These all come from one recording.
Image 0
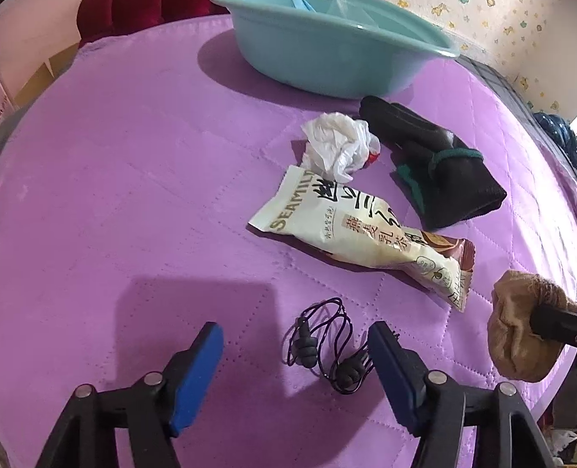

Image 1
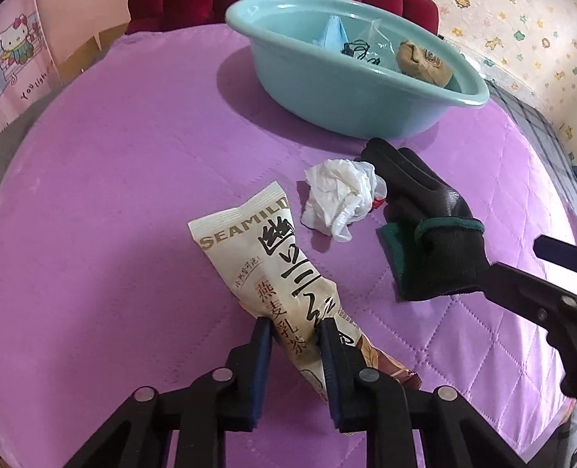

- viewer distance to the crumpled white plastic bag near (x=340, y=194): 15.7 centimeters
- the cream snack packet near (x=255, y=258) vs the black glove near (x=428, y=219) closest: The cream snack packet
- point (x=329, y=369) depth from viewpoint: 8.4 centimeters
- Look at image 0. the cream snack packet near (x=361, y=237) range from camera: 13.7 centimeters
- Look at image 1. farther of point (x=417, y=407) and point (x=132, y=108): Point (x=132, y=108)
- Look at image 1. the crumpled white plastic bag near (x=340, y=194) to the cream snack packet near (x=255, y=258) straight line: 7.0 centimeters
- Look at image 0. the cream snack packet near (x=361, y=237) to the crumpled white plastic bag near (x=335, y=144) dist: 6.4 centimeters
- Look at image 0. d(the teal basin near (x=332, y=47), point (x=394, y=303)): 19.0 centimeters
